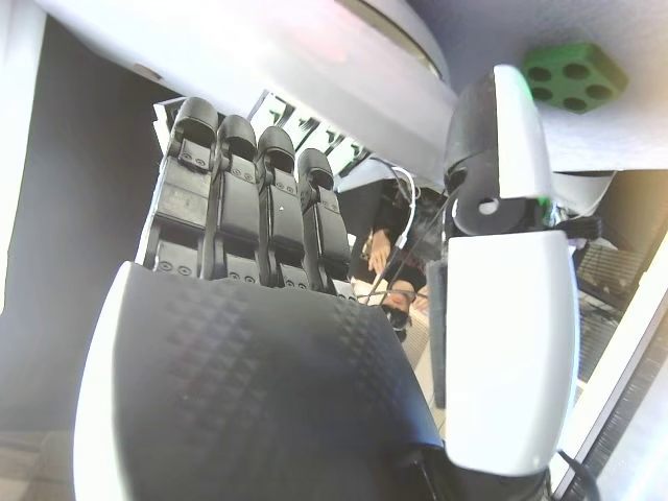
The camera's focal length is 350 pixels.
1. In the actual world, the spot at pixel (637, 376) is how far from the spot at pixel (630, 428)? Give it in mm. Number only.
57
2. In terms of depth, which comes first from the camera: the spot at pixel (535, 78) or the spot at pixel (593, 60)?
spot at pixel (593, 60)
3. Depth to the spot at pixel (638, 483), please. Give it in mm. Number only.
339
4. Find the distance between the spot at pixel (593, 60) and the spot at pixel (653, 364). Give it in mm. Number only.
361
5. Tell me how far into the scene the spot at pixel (653, 364) sits, measured from the camera. Give it in mm. Number only.
364
6. Estimate depth: the spot at pixel (621, 391). Give it in mm. Number only.
383
